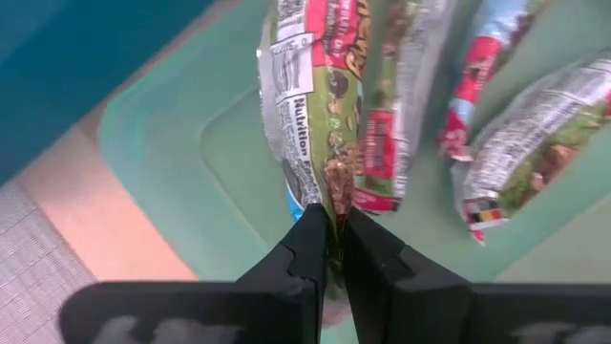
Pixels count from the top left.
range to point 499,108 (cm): 17.2
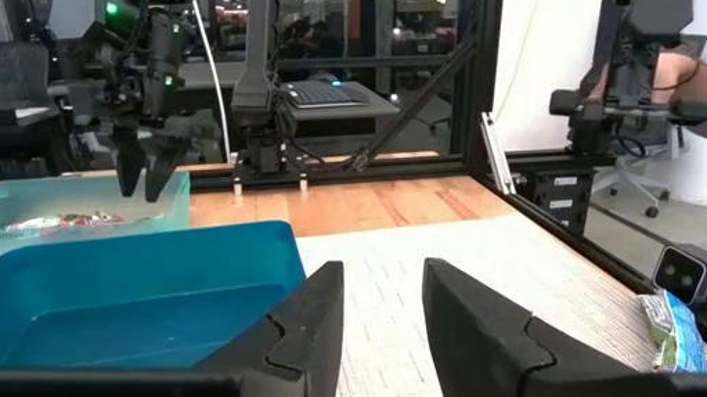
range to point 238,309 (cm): 43.2
